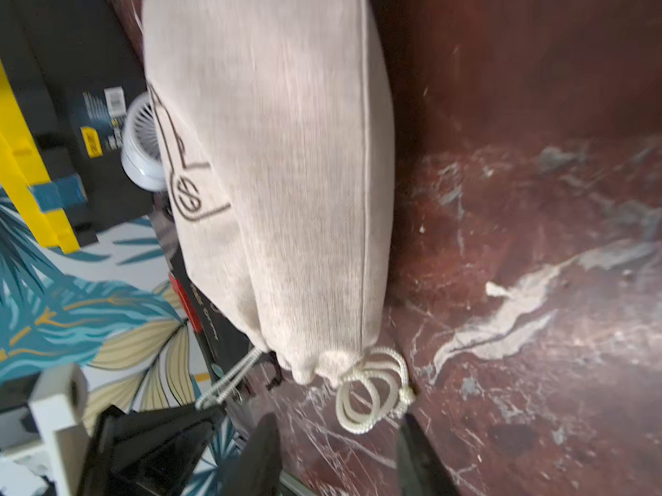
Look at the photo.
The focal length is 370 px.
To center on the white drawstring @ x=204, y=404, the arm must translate left.
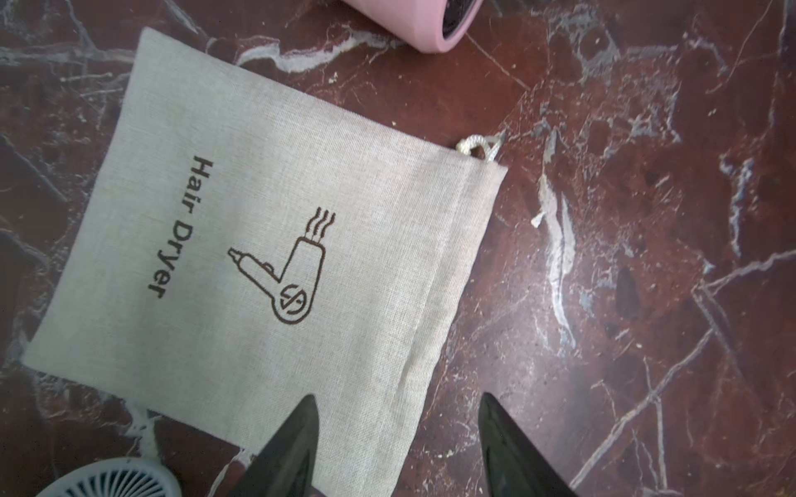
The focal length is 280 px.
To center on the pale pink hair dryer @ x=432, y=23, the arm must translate right.
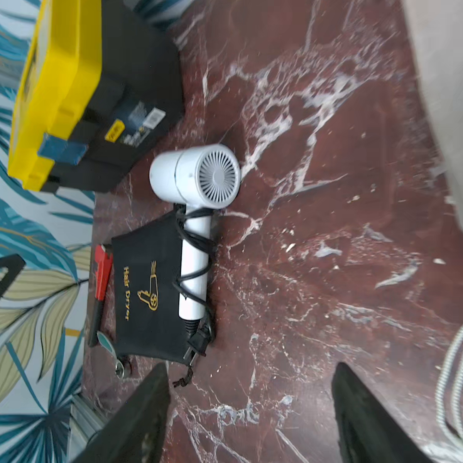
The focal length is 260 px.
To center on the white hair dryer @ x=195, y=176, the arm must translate left.
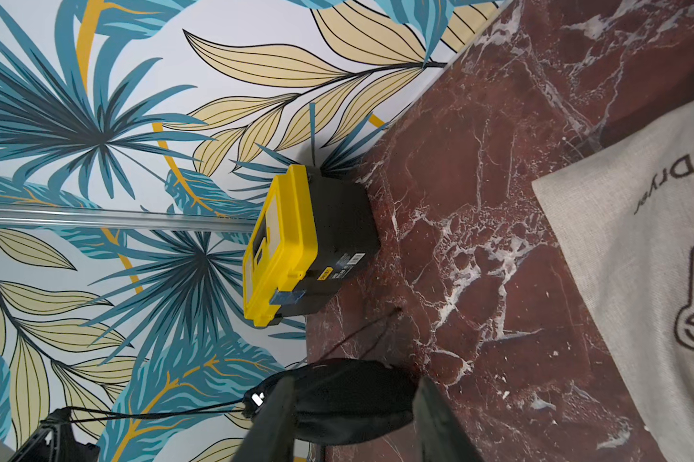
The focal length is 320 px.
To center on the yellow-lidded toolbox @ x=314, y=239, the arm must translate left.
